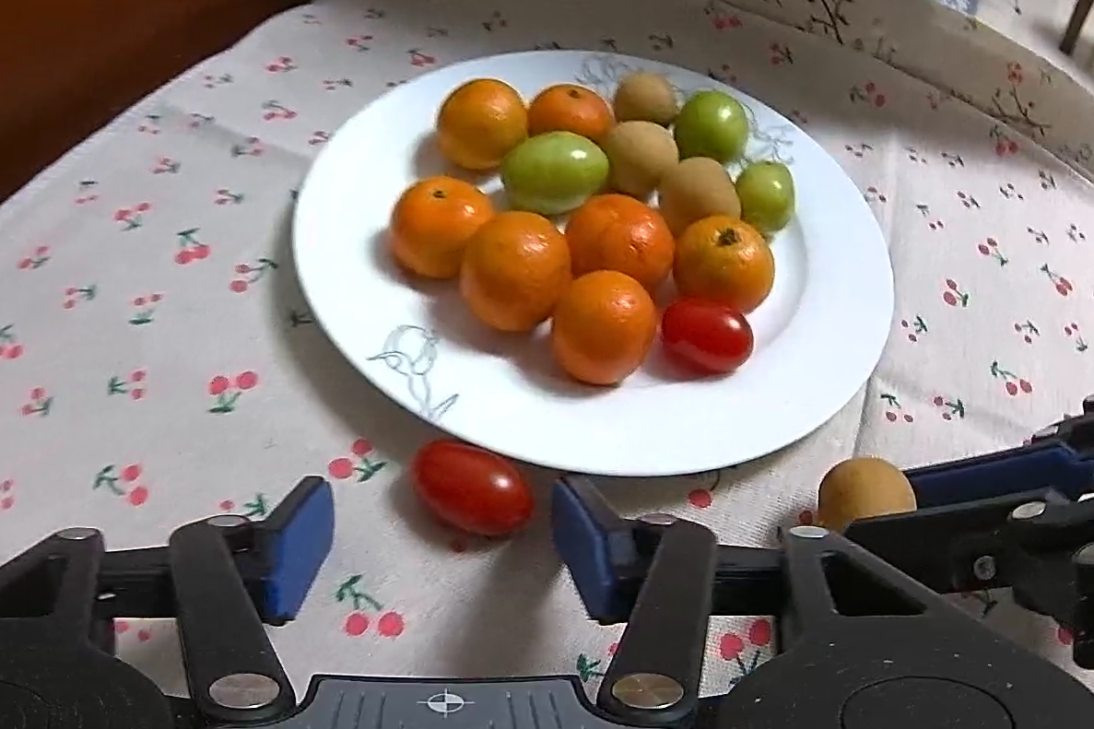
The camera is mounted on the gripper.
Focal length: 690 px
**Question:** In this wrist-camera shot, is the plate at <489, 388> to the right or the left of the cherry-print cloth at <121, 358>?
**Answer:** Right.

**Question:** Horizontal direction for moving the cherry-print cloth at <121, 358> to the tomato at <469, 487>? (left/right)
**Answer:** Right.

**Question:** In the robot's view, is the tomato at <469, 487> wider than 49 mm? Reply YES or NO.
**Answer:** NO.

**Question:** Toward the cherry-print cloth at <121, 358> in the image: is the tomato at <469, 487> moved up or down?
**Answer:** Up.

